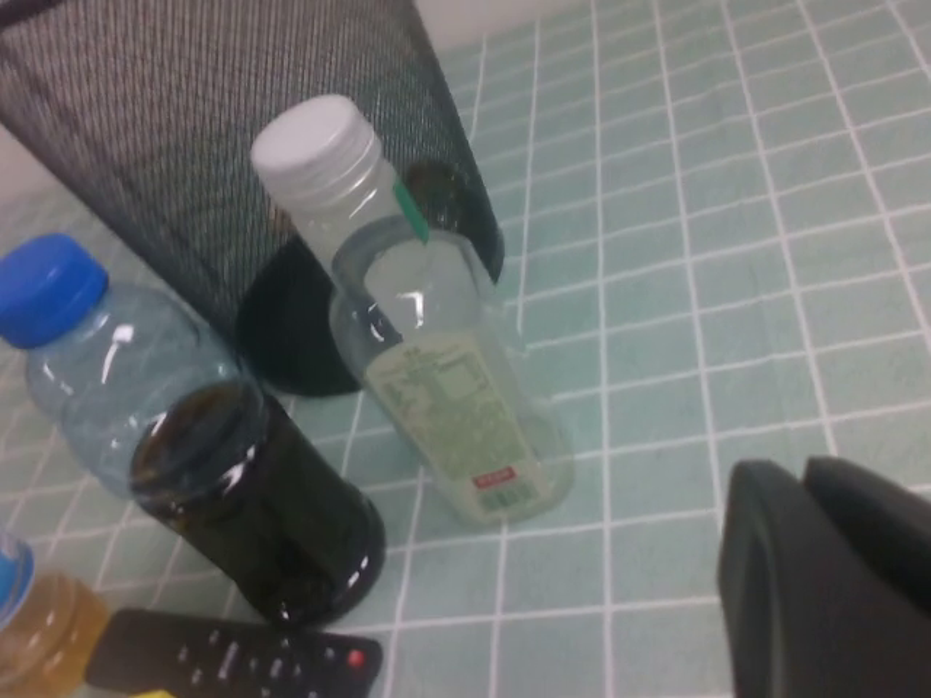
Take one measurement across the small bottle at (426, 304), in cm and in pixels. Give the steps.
Physical span ~ 6.3 cm
Edges: (338, 348), (488, 274)
Span in pixels = sqrt((488 - 338)**2 + (348 - 274)**2) = 167 px
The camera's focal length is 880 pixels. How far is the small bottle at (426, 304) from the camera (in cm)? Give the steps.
Distance = focal length * physical span / span in pixels = 880 * 6.3 / 167 = 33.2 cm
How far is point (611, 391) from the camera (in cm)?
43.2
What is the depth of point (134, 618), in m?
0.434
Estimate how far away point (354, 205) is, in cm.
29.1
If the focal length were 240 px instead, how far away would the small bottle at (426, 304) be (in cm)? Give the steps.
Distance = focal length * physical span / span in pixels = 240 * 6.3 / 167 = 9.1 cm
